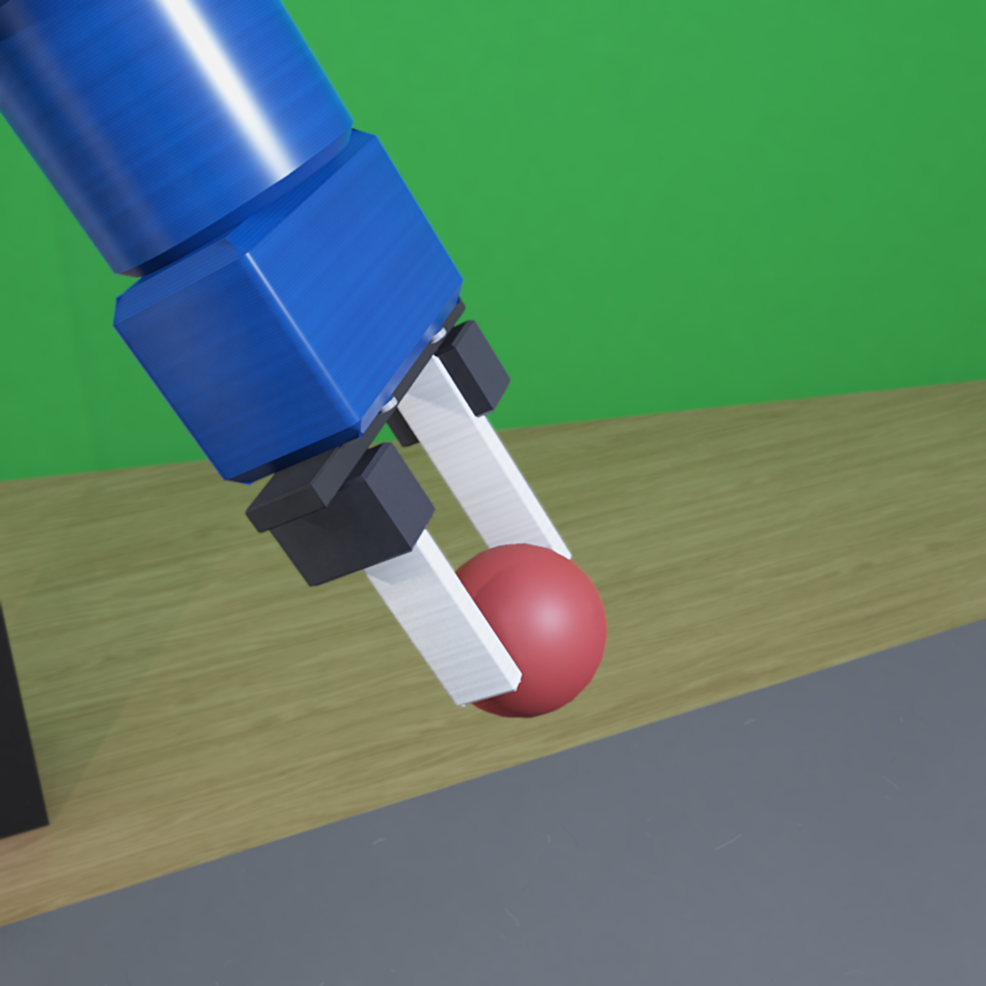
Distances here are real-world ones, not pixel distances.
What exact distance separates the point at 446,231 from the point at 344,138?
251.8 centimetres

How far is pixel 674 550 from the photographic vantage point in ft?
8.387

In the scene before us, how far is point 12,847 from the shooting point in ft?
6.206

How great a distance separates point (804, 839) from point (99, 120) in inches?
20.90

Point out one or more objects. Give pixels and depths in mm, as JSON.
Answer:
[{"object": "ball", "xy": [537, 624], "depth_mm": 317}]

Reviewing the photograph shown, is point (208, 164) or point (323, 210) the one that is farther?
point (323, 210)

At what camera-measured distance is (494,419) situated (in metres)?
2.987

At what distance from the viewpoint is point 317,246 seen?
281 mm

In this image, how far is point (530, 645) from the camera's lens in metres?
0.317

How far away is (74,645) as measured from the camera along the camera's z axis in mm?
2309

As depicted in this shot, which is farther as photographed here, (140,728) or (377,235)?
(140,728)

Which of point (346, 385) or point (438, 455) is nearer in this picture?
point (346, 385)

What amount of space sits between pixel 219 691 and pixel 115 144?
2.004m

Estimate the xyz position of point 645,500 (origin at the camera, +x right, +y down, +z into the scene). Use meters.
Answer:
(0.302, 0.015, 2.723)

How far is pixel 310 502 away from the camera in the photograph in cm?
27.3

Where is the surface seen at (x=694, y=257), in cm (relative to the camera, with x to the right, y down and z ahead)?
(42.6, -49.7, 290.3)

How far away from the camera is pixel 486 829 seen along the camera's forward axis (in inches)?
26.89

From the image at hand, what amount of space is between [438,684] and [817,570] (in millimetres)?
754
